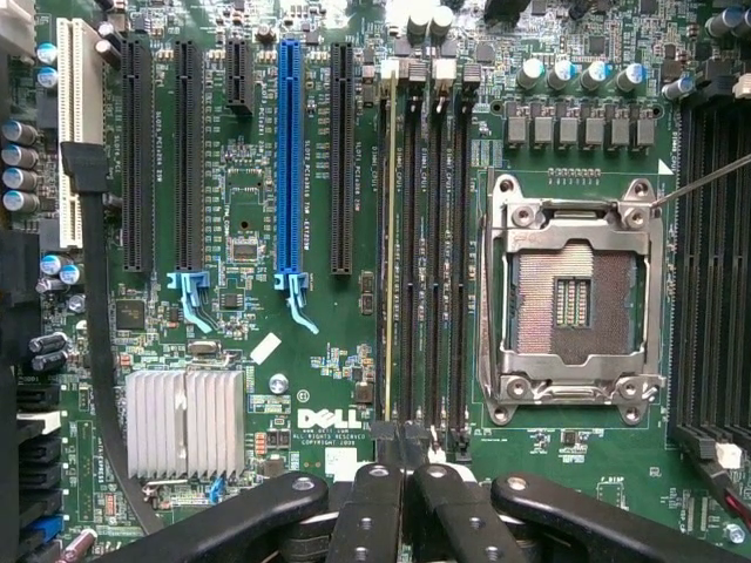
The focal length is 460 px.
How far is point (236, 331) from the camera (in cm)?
19.4
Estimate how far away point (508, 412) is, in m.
0.195
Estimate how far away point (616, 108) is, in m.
0.192
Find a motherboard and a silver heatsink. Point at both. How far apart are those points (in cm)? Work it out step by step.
Motherboard: pixel (488, 302), depth ~ 18.9 cm
Silver heatsink: pixel (185, 416), depth ~ 18.8 cm
Gap across the image ~ 13.2 cm
Depth gap = 18.9 - 18.8 = 0.1 cm
Total distance = sqrt(gap across the image**2 + depth gap**2) = sqrt(13.2**2 + 0.1**2) = 13.2 cm
